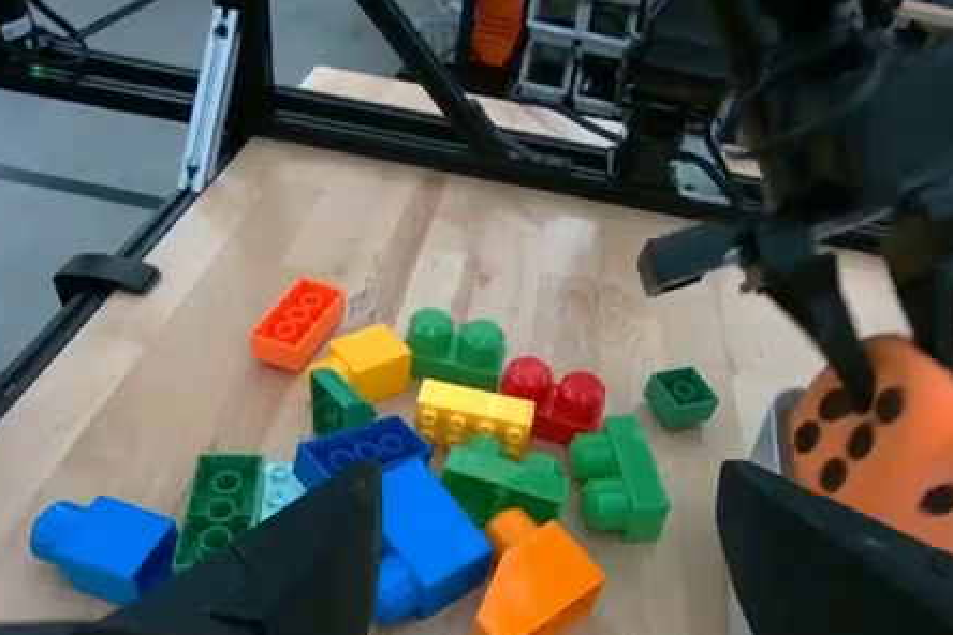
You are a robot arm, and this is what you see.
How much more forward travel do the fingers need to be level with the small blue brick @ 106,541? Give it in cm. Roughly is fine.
15 centimetres in the pointing direction.
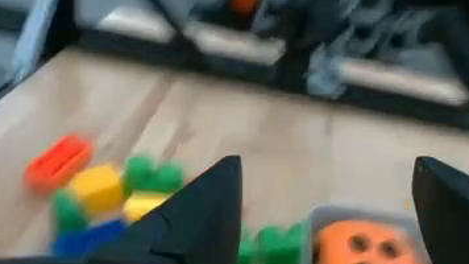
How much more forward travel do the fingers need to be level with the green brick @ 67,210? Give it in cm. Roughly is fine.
20 centimetres in the pointing direction.
